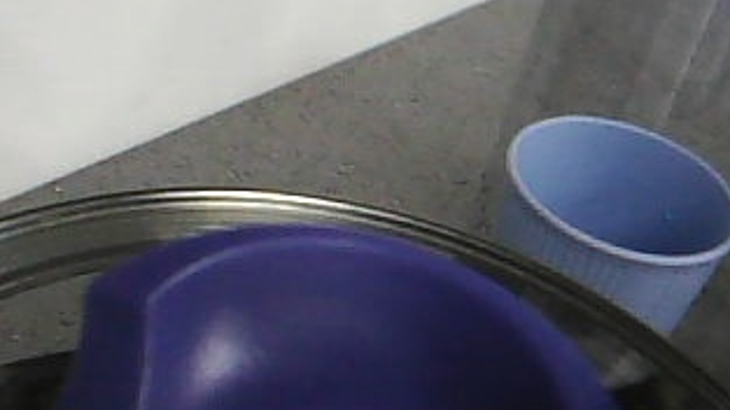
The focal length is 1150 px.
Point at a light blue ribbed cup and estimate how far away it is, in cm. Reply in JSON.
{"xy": [609, 203], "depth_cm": 44.2}
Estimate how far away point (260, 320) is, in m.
0.12
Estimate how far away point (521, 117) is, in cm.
62.9
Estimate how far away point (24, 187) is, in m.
0.50
